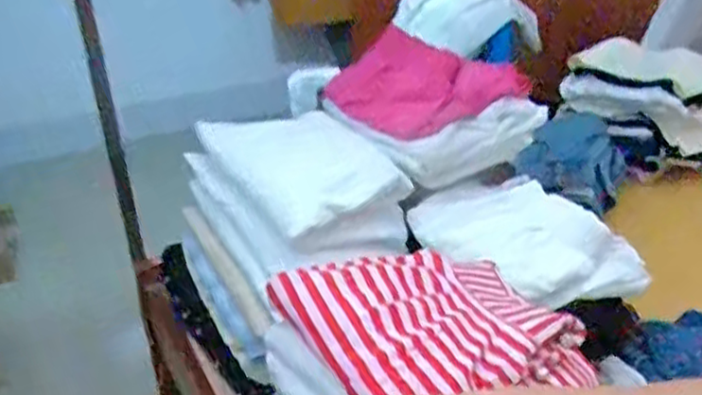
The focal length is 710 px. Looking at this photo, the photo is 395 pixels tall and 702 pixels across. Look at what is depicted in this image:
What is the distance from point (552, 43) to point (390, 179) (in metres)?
1.111

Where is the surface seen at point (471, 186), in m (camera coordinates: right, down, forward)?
(0.150, -0.014, 0.879)

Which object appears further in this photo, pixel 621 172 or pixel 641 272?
pixel 621 172

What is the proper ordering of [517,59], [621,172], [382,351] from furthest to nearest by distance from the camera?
1. [517,59]
2. [621,172]
3. [382,351]

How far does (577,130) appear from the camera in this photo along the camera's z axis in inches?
48.34

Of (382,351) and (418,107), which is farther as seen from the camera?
(418,107)

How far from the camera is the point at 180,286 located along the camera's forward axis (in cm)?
98.9

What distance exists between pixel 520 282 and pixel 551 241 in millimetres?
63

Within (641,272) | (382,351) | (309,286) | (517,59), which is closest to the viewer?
(382,351)

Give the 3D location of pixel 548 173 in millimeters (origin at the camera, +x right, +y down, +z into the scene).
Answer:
(323, -40, 1156)

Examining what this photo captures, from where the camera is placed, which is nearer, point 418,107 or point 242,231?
point 242,231

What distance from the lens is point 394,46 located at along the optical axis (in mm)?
953

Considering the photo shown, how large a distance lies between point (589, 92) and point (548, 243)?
2.090 ft

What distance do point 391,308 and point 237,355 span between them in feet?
1.067

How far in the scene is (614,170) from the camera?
119.8 cm

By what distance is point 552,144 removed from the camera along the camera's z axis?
3.941ft

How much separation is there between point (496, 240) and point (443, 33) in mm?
906

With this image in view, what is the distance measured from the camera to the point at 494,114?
2.839 ft

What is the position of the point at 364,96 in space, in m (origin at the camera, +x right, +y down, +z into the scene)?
(0.019, -0.138, 0.963)

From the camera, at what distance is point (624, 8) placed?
5.664 feet

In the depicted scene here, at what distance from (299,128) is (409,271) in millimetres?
311

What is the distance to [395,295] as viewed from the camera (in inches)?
24.38

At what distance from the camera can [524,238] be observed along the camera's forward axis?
80.1cm
